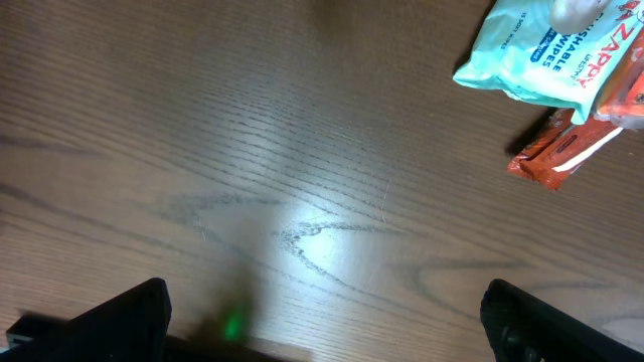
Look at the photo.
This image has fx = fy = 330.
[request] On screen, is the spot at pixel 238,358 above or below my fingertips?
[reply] Below
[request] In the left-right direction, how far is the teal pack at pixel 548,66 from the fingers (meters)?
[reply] Right by 0.128 meters
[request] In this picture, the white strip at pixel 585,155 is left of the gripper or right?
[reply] Right
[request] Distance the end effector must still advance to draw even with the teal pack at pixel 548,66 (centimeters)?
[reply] 12.4 centimeters
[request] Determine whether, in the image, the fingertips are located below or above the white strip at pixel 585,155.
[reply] Below
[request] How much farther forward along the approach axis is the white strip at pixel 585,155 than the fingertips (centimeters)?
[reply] 13.2 centimeters
